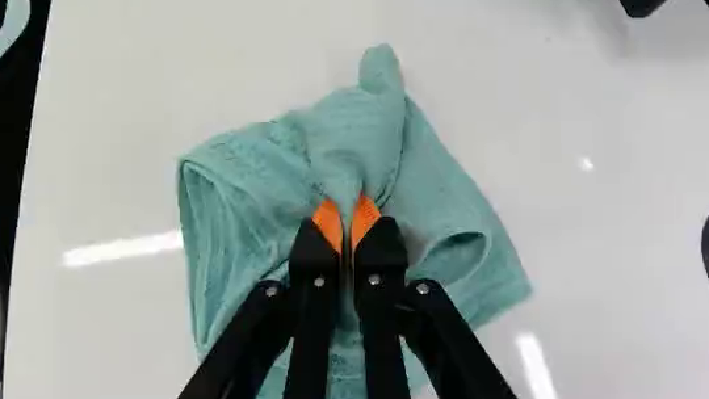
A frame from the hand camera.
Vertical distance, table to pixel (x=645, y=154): 0.000 meters.
